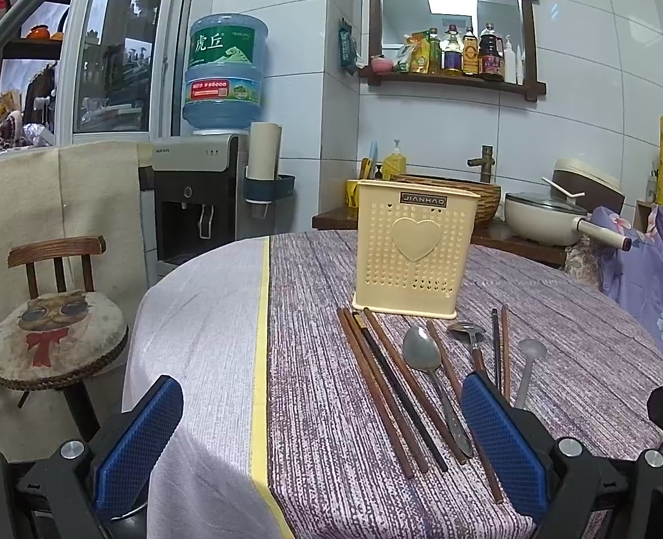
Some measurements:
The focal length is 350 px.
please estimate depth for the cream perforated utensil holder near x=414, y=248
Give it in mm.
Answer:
393
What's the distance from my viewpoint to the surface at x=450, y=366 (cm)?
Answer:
30.3
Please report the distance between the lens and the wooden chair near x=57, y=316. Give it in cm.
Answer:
52.9
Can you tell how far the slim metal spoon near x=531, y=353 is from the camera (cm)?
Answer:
32.6
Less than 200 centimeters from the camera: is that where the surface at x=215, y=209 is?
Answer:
yes
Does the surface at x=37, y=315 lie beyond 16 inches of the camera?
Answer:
yes
